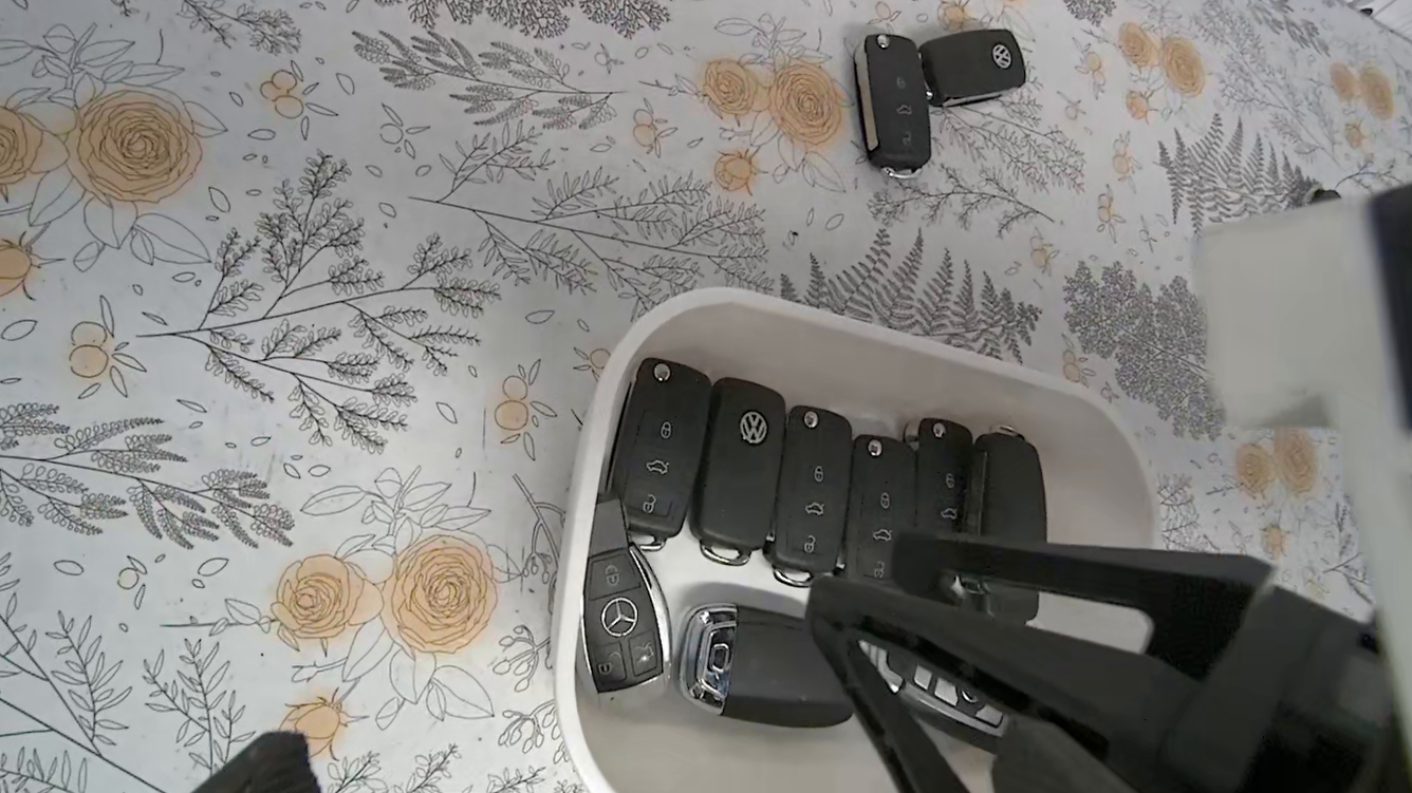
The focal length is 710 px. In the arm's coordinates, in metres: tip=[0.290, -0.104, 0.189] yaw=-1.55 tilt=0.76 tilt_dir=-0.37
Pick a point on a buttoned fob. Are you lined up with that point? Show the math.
Buttoned fob: pixel (620, 593)
Going straight down, the gripper lands at: (476, 608)
Gap right in the picture: about 0.049 m
Gap up in the picture: about 0.005 m
Picture right, in the arm's axes = (cos(yaw), sin(yaw)) = (cos(-1.55), sin(-1.55)) = (0.021, -1.000)
Picture up, in the arm's axes = (-sin(yaw), cos(yaw)) = (1.000, 0.021)
Move = gap right * picture right + gap up * picture up = 0.049 * (0.021, -1.000) + 0.005 * (1.000, 0.021) = (0.006, -0.049) m
New position = tip + move = (0.290, -0.104) + (0.006, -0.049) = (0.296, -0.153) m
Distance to move = sqrt(0.006^2 + (-0.049)^2) = 0.049 m
Lined up (within 0.02 m)? 0.049 >= 0.02, so no
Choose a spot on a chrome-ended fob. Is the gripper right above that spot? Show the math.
Chrome-ended fob: pixel (655, 457)
Going straight down, the gripper lands at: (476, 608)
Gap right in the picture: about 0.063 m
Gap up in the picture: about 0.052 m
Picture right, in the arm's axes = (cos(yaw), sin(yaw)) = (cos(-1.55), sin(-1.55)) = (0.021, -1.000)
Picture up, in the arm's axes = (-sin(yaw), cos(yaw)) = (1.000, 0.021)
Move = gap right * picture right + gap up * picture up = 0.063 * (0.021, -1.000) + 0.052 * (1.000, 0.021) = (0.053, -0.062) m
New position = tip + move = (0.290, -0.104) + (0.053, -0.062) = (0.343, -0.166) m
Distance to move = sqrt(0.053^2 + (-0.062)^2) = 0.082 m
Lined up (within 0.02 m)? 0.082 >= 0.02, so no
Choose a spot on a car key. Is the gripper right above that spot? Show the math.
Car key: pixel (747, 435)
Going straight down, the gripper lands at: (476, 608)
Gap right in the picture: about 0.103 m
Gap up in the picture: about 0.062 m
Picture right, in the arm's axes = (cos(yaw), sin(yaw)) = (cos(-1.55), sin(-1.55)) = (0.021, -1.000)
Picture up, in the arm's axes = (-sin(yaw), cos(yaw)) = (1.000, 0.021)
Move = gap right * picture right + gap up * picture up = 0.103 * (0.021, -1.000) + 0.062 * (1.000, 0.021) = (0.064, -0.102) m
New position = tip + move = (0.290, -0.104) + (0.064, -0.102) = (0.354, -0.206) m
Distance to move = sqrt(0.064^2 + (-0.102)^2) = 0.120 m
Lined up (within 0.02 m)? 0.120 >= 0.02, so no
